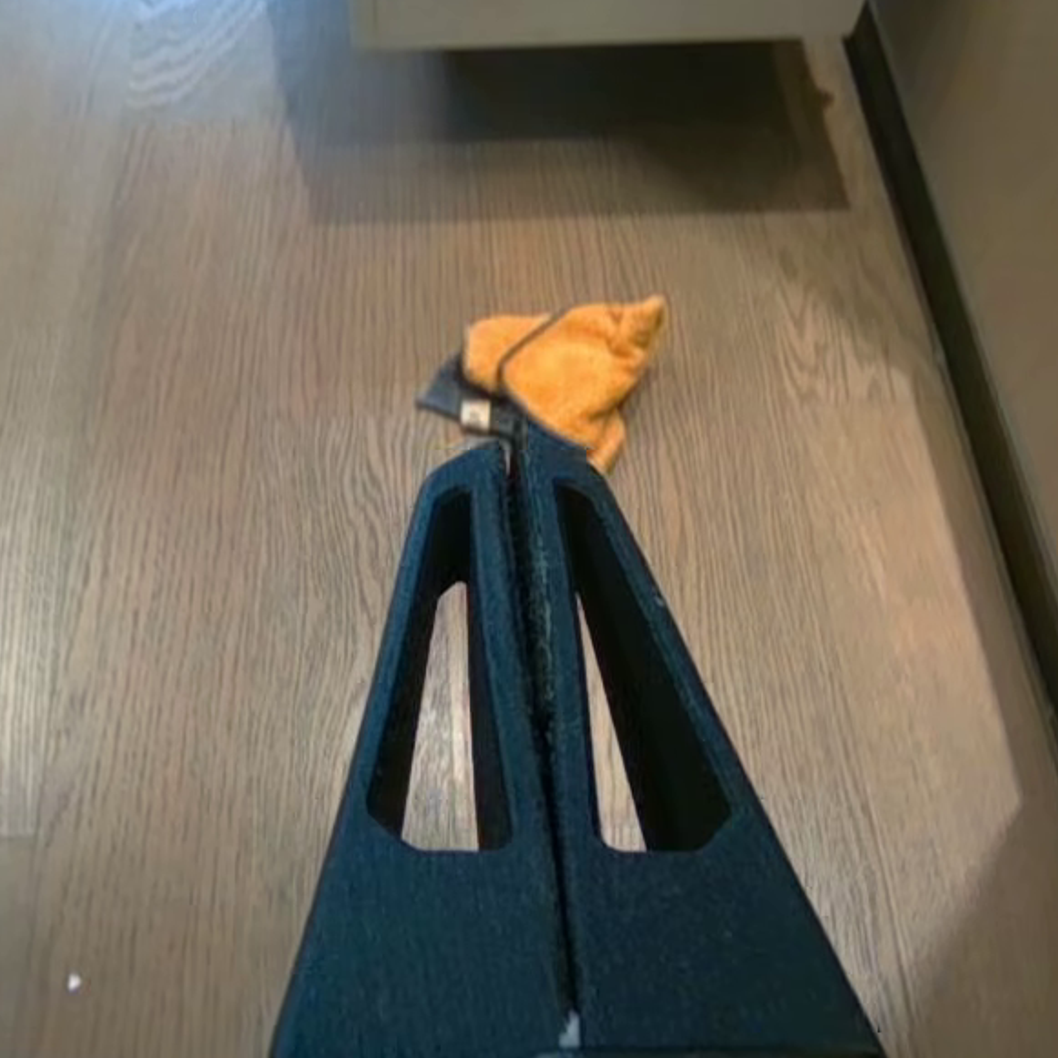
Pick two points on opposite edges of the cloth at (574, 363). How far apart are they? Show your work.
Actual span ≈ 13.2 cm
Opposite edges: (469, 325), (639, 387)
Span in the image = √((639 − 469)² + (387 − 325)²) = 181 px
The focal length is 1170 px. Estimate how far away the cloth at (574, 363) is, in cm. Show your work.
Depth = focal length × actual span ÷ span in the image = 1170 × 13.2 ÷ 181 = 85.3 cm
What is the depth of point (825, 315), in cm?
90.1
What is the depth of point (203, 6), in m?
1.077
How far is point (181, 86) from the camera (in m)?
1.025
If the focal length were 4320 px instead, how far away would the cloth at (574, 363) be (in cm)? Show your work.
Depth = focal length × actual span ÷ span in the image = 4320 × 13.2 ÷ 181 = 315.0 cm
